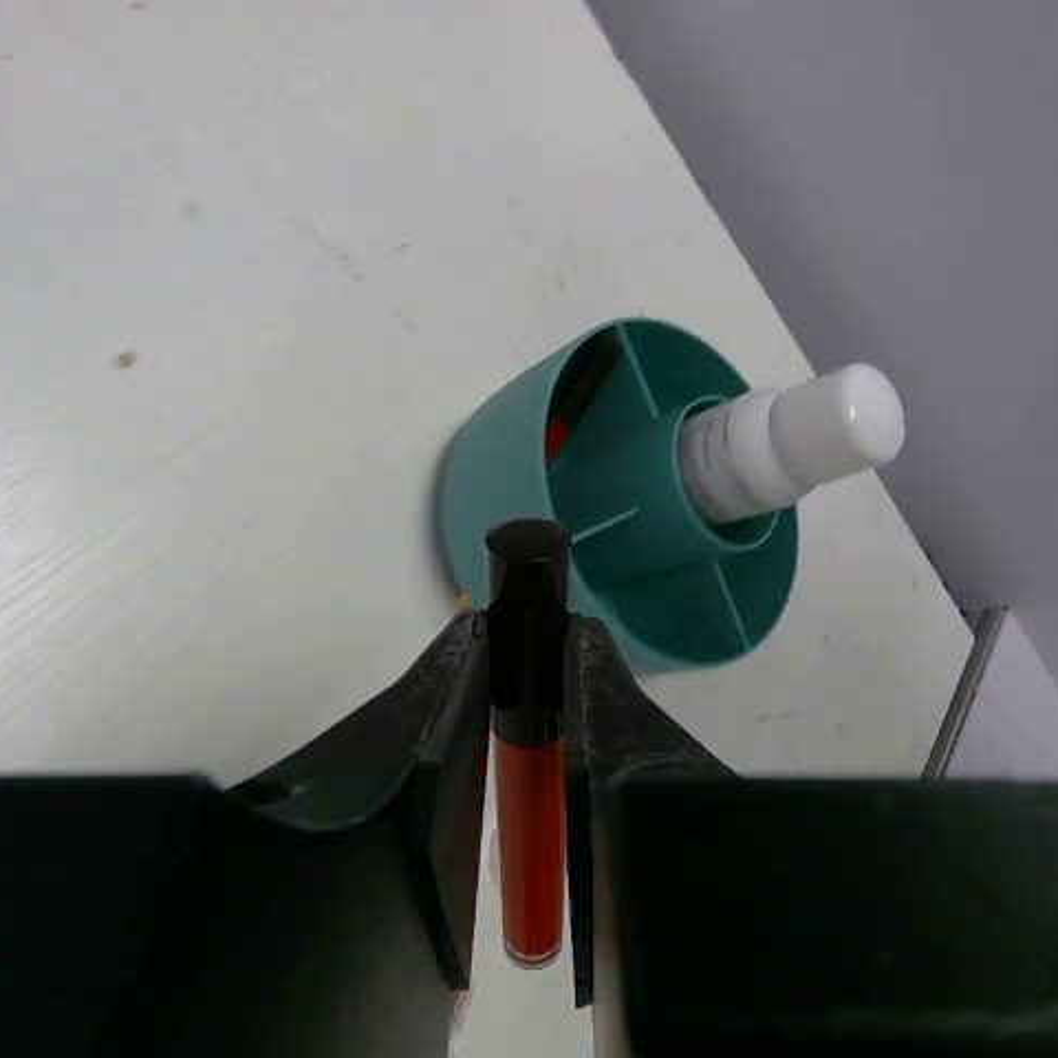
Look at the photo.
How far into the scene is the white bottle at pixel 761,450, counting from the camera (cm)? 30.1 cm
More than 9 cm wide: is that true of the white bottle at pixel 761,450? no
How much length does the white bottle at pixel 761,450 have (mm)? 79 mm
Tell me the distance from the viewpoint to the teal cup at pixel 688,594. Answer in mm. 374 mm
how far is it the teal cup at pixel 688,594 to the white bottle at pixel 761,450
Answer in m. 0.092 m
